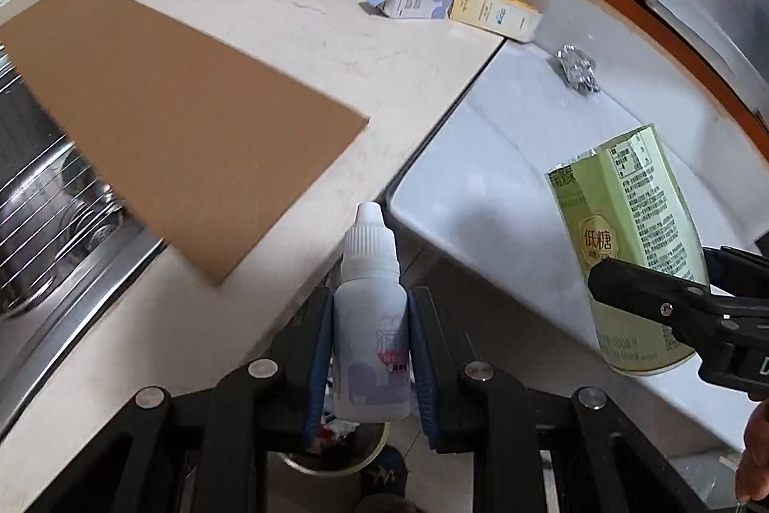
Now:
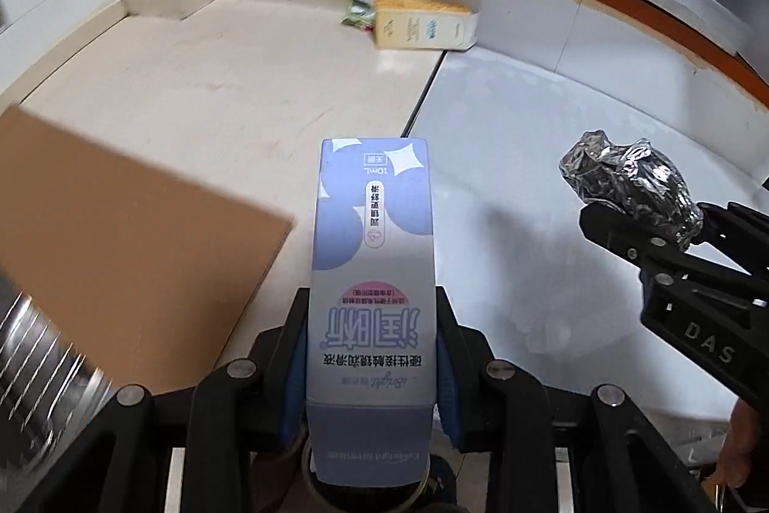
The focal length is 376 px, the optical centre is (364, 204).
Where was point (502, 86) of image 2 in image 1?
[549, 80]
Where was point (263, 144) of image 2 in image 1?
[343, 60]
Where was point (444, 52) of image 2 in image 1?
[505, 38]
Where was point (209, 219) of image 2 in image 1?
[289, 103]
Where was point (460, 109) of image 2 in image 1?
[514, 86]
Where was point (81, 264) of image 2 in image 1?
[143, 115]
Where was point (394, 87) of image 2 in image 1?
[460, 53]
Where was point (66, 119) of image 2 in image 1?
out of view
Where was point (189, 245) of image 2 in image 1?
[265, 118]
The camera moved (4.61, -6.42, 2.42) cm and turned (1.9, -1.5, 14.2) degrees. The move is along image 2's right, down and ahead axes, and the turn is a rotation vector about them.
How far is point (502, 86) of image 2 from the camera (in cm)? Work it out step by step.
Same point in image 1: (549, 80)
Lens distortion: too large to triangulate
Depth by eye ≈ 39.5 cm
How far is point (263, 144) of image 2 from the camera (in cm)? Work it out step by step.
Same point in image 1: (343, 60)
Lens distortion: too large to triangulate
Depth by eye ≈ 31.8 cm
